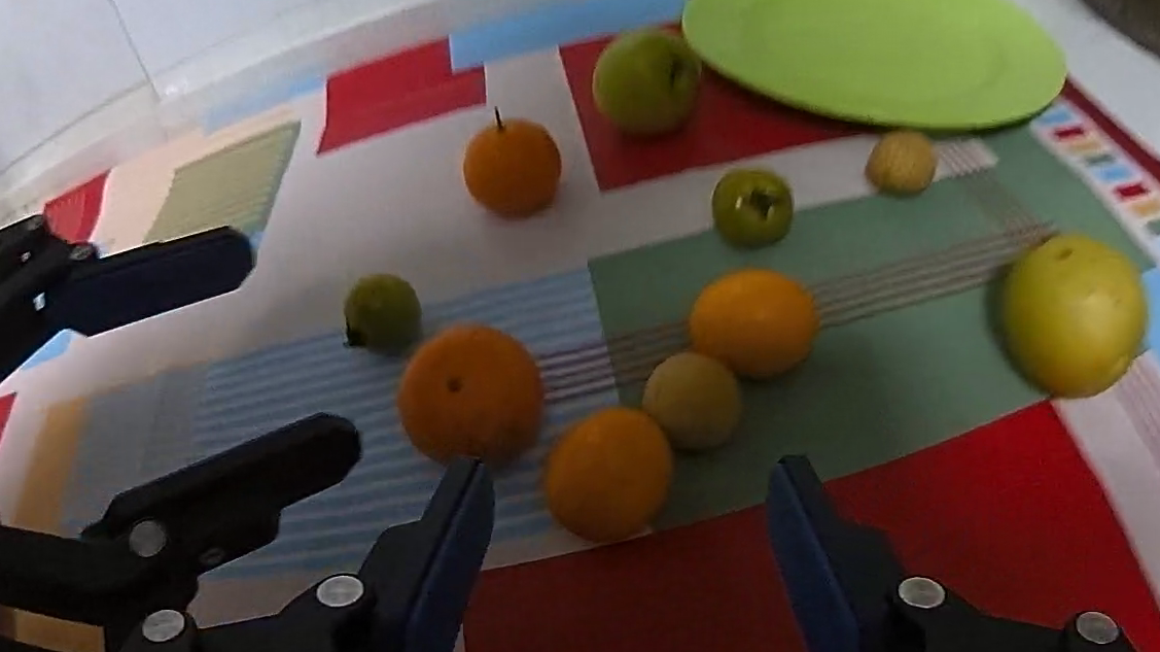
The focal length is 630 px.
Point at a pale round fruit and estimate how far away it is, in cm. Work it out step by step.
Position in the image: (691, 396)
Edges: (664, 361), (727, 439)
Size in the image = sqrt((727 - 664)^2 + (439 - 361)^2) = 100 px
True size ≈ 2.7 cm
Distance from the camera = focal length * true size / size in the image = 630 * 2.7 / 100 = 17.0 cm
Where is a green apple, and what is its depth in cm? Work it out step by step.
Position in the image: (645, 83)
Edges: (592, 81), (699, 81)
Size in the image = 699 - 592 = 107 px
True size ≈ 4.8 cm
Distance from the camera = focal length * true size / size in the image = 630 * 4.8 / 107 = 28.3 cm
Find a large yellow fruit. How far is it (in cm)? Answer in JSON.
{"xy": [1074, 302], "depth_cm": 14.5}
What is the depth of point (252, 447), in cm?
10.0
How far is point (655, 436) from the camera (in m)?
0.157
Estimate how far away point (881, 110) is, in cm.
26.0
